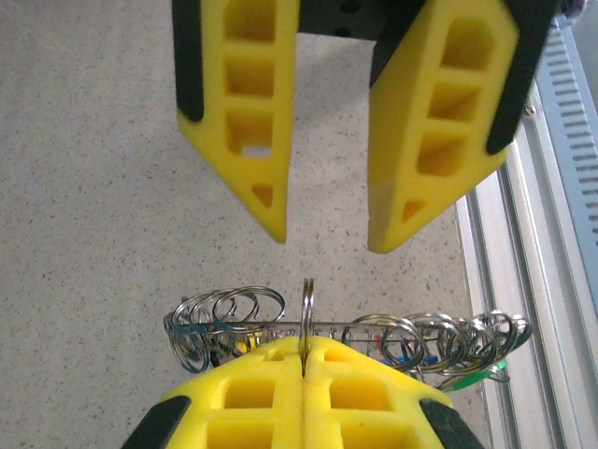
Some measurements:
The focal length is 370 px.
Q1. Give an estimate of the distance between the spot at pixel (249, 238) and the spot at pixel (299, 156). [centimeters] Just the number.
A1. 9.9

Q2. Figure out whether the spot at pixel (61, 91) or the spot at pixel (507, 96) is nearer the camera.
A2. spot at pixel (507, 96)

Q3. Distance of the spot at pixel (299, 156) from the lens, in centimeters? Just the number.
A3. 37.9

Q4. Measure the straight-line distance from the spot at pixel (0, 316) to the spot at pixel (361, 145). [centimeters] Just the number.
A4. 44.7

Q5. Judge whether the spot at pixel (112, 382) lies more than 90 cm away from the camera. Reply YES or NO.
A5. NO.

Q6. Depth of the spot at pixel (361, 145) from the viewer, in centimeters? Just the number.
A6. 36.6

